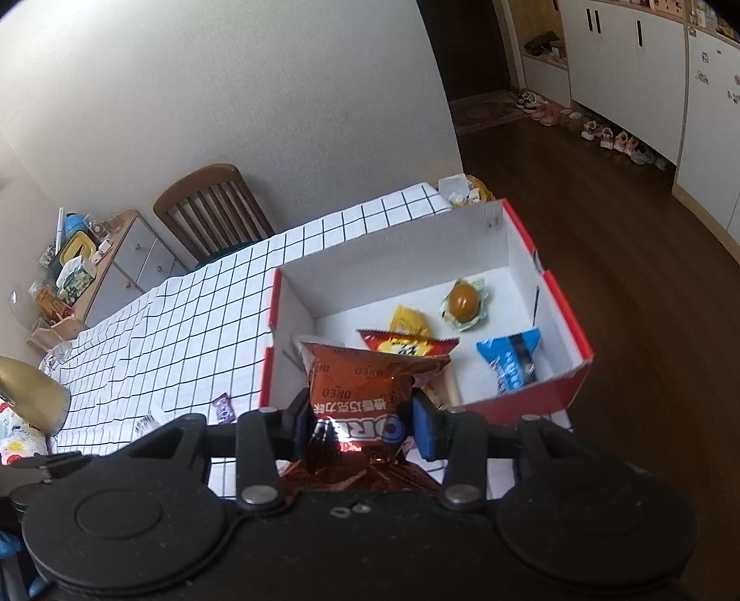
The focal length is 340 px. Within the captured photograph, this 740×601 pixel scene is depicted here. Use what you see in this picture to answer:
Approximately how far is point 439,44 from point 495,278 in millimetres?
2612

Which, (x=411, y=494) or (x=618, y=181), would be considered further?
(x=618, y=181)

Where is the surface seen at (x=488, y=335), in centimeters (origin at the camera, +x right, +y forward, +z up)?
(14.0, 36.9, -2.2)

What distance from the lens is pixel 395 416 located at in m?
0.12

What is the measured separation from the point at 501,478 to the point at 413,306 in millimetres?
234

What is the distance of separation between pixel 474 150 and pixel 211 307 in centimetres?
196.1

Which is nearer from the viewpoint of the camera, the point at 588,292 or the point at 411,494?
the point at 411,494

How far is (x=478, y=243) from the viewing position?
1.265ft

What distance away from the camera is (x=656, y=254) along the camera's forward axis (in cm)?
108.0

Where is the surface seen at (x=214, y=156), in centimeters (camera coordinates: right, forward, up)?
(-53.9, 107.2, 57.5)

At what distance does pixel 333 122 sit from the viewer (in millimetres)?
1070

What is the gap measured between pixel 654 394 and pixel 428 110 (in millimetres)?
1266

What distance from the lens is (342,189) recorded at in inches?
50.44

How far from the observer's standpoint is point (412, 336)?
0.33 m

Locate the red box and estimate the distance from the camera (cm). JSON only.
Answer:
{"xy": [569, 398], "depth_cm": 26.7}

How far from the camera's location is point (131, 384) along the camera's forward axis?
54.2cm

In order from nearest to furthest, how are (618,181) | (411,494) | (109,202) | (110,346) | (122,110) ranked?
(411,494) < (110,346) < (122,110) < (109,202) < (618,181)

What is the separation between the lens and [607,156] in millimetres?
1525
